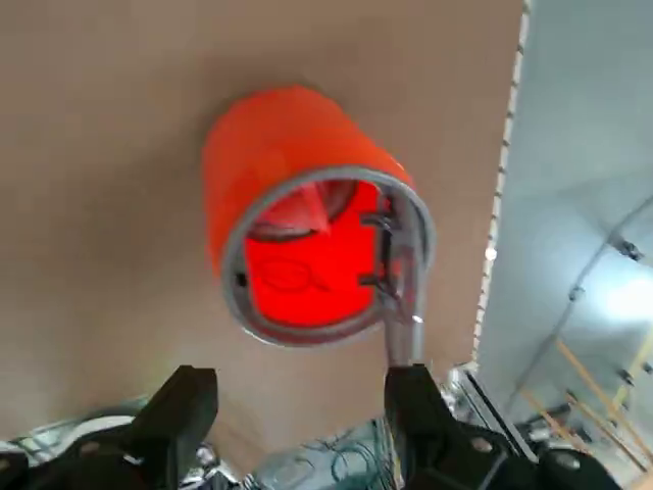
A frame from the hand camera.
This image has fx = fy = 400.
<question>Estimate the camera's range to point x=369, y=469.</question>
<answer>I'd estimate 7.9 ft.</answer>
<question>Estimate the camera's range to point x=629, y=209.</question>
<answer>I'd estimate 6.1 ft.</answer>
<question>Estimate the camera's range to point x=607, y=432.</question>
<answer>I'd estimate 8.2 ft.</answer>
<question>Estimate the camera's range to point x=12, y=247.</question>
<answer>I'd estimate 1.4 ft.</answer>
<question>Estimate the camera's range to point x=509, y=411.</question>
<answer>I'd estimate 8.8 ft.</answer>
